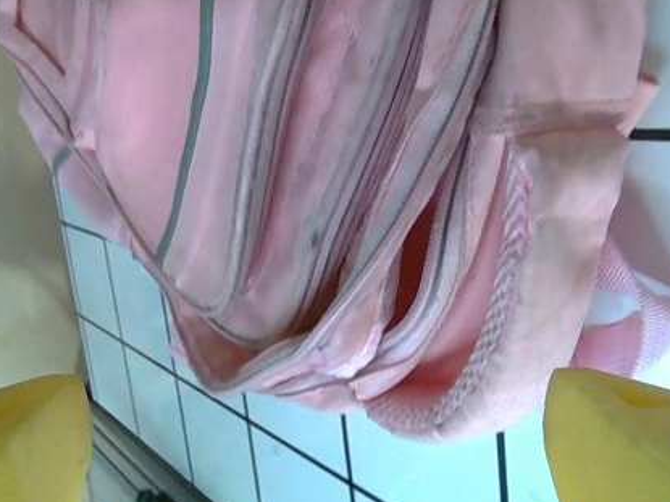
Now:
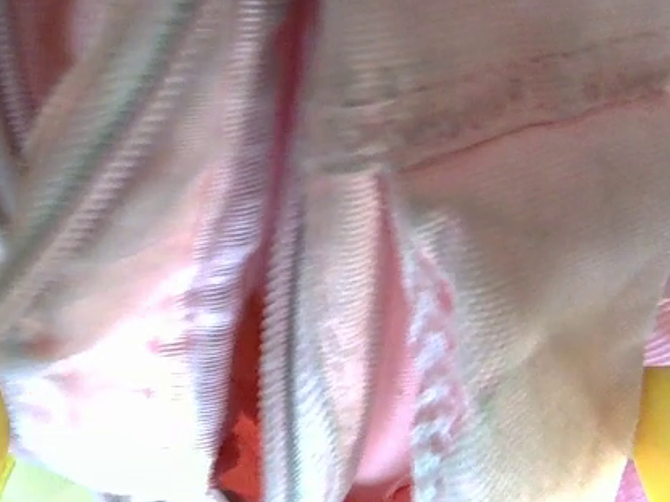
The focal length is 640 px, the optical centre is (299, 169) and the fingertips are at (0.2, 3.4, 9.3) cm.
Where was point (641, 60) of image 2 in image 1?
[607, 111]
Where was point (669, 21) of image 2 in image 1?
[617, 99]
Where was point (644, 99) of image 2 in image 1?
[607, 129]
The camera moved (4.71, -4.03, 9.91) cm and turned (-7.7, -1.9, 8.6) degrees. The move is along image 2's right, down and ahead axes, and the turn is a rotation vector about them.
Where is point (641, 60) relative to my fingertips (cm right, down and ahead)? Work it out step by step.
In image 1: (607, 111)
Lens distortion: small
Corrected for the turn = (607, 111) rotated by (7.7, 1.9, -8.6) degrees = (623, -28)
Shift in y = -28 - 60 = -88 px
Pixels from centre = -28 - 169 = -197 px
Depth = (focal length · move down - pixels from centre · move ahead) / shift = (640 · (-4.03) - (-197) · 9.91) / (-88) = (-2579.2 - (-1952.27)) / (-88) = -626.93 / (-88) = 7.1 cm
Right of the camera = (x - centre x) · depth / focal length = (641 - 299) · 7.1 / 640 = 3.8 cm
Down from the camera = (y - centre y) · depth / focal length = (60 - 169) · 7.1 / 640 = -1.2 cm
From the fingertips = (right, down, depth) - fingertips = (3.8, -1.2, 7.1) - (0.2, 3.4, 9.3) = (3.6, -4.6, -2.2) cm
Between the fingers? no
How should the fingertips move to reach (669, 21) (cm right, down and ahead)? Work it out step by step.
In image 1: (617, 99)
Lens distortion: small
Corrected for the turn = (617, 99) rotated by (7.7, 1.9, -8.6) degrees = (632, -43)
Shift in y = -43 - 21 = -64 px
Pixels from centre = -43 - 169 = -212 px
Depth = (focal length · move down - pixels from centre · move ahead) / shift = (640 · (-4.03) - (-212) · 9.91) / (-64) = (-2579.2 - (-2100.92)) / (-64) = -478.28 / (-64) = 7.5 cm
Right of the camera = (x - centre x) · depth / focal length = (669 - 299) · 7.5 / 640 = 4.3 cm
Down from the camera = (y - centre y) · depth / focal length = (21 - 169) · 7.5 / 640 = -1.7 cm
From the fingertips = (right, down, depth) - fingertips = (4.3, -1.7, 7.5) - (0.2, 3.4, 9.3) = (4.1, -5.1, -1.8) cm
Between the fingers? no
